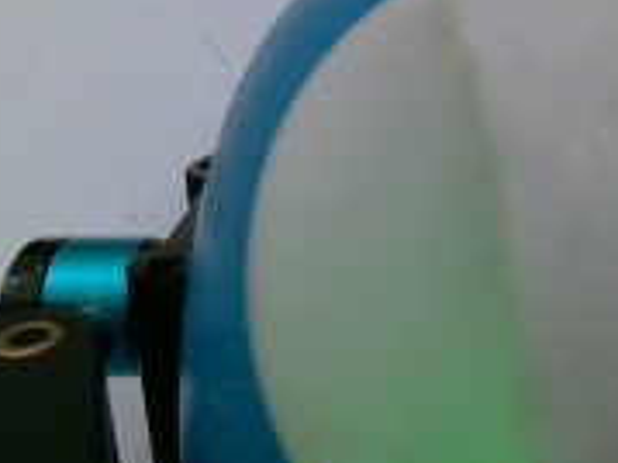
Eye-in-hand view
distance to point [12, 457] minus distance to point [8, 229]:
-21.4 cm
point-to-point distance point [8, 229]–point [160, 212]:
5.3 cm
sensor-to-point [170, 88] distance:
29.3 cm
